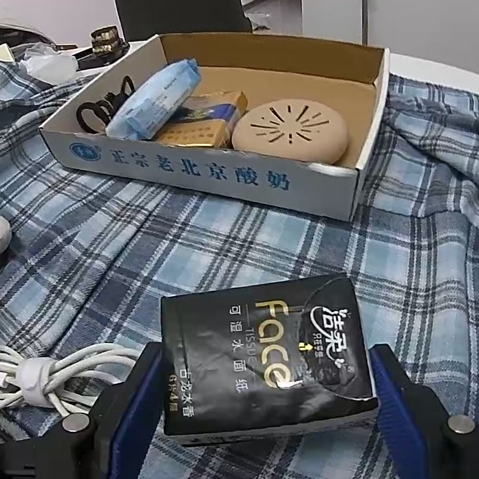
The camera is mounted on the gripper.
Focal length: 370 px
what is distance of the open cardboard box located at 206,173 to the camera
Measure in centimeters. 21.9 centimeters
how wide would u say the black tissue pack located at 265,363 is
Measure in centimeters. 5.9 centimeters
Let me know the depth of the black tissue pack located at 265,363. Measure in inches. 4.1 inches
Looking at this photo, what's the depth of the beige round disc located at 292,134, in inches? 9.6 inches
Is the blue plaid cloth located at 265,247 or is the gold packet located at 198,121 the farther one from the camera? the gold packet
